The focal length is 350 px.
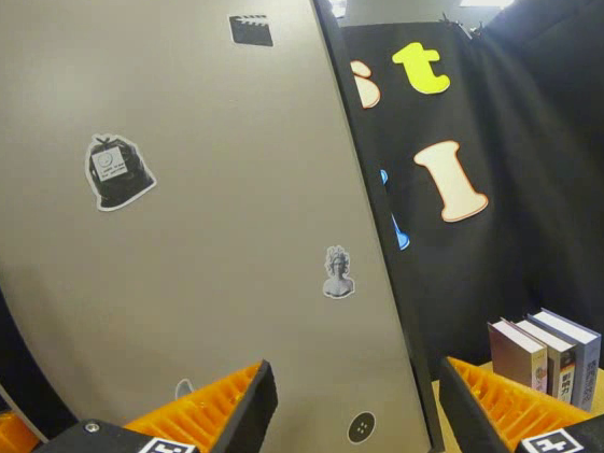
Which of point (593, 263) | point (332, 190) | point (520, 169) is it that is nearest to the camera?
point (332, 190)

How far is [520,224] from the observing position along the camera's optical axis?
0.962 meters

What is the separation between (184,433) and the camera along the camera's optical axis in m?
0.085

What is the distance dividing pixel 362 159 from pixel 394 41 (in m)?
1.219

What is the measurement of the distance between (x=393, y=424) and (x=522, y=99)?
1.191 m

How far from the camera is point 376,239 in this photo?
0.333 m

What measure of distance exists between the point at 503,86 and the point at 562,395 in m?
1.172

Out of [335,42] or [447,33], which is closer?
[335,42]

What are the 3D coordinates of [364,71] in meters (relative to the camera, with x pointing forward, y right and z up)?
(1.156, 0.219, 0.662)

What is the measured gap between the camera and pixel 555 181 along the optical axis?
854 millimetres

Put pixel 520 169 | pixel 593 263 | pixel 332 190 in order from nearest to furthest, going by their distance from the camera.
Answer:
pixel 332 190 → pixel 593 263 → pixel 520 169

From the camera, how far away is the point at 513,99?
98.6 centimetres

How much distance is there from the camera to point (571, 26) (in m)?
0.618

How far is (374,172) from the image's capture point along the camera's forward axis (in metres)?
0.332

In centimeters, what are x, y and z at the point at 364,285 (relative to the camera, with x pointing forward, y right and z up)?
(31.4, 5.7, -6.3)

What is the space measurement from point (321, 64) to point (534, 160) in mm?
968

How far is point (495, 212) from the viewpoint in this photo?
0.991 m

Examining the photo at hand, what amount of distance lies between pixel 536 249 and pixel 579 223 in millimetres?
181

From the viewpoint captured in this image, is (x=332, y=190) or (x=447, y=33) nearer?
(x=332, y=190)

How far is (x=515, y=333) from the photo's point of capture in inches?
18.61

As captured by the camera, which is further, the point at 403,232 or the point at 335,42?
the point at 403,232

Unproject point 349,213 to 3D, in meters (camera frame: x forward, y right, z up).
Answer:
(0.311, 0.043, 0.013)

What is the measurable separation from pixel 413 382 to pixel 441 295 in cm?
66.2
